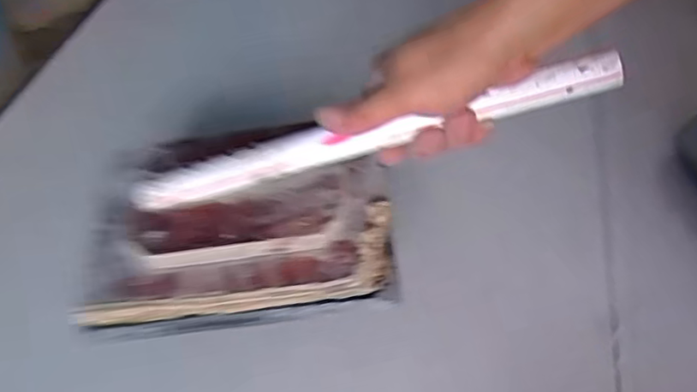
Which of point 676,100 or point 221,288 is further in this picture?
point 676,100

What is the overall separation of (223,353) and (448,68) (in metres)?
0.303

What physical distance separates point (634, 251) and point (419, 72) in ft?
1.179

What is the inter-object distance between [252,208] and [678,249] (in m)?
0.415

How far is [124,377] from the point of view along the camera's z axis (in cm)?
47.0

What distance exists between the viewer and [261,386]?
19.07 inches

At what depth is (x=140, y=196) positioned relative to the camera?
1.358 ft

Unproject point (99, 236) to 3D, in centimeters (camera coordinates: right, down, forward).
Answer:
(-18.4, 3.0, 43.5)

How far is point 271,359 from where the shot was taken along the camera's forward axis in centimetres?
49.3

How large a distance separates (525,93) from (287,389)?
298mm

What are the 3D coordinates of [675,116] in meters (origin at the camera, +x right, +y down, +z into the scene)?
(0.523, -0.127, 0.944)

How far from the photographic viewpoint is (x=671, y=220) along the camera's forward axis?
0.582m

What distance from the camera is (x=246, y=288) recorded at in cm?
38.8

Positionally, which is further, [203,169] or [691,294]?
[691,294]

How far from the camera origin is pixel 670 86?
3.042ft

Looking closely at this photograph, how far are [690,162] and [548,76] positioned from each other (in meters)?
0.297

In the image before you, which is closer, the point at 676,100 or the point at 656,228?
the point at 656,228

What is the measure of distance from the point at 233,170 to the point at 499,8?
200mm

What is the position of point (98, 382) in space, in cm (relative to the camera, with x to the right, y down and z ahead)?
(-19.6, 14.7, 46.4)

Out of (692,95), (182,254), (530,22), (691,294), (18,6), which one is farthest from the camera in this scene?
(692,95)

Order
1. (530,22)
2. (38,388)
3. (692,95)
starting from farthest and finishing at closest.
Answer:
(692,95) > (38,388) > (530,22)

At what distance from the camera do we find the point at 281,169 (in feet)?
1.335

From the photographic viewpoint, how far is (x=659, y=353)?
512mm
